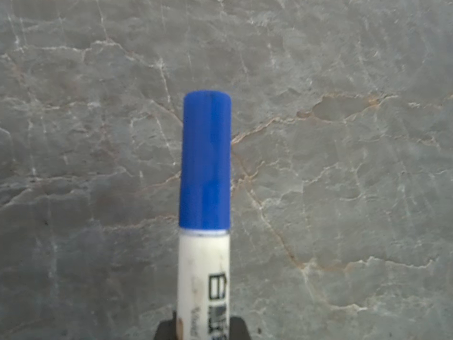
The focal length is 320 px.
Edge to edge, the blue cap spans 1.3 cm.
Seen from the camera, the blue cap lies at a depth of 8.3 cm.
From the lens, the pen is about 8.0 cm away.
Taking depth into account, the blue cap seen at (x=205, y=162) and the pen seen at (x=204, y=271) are 2.5 cm apart.
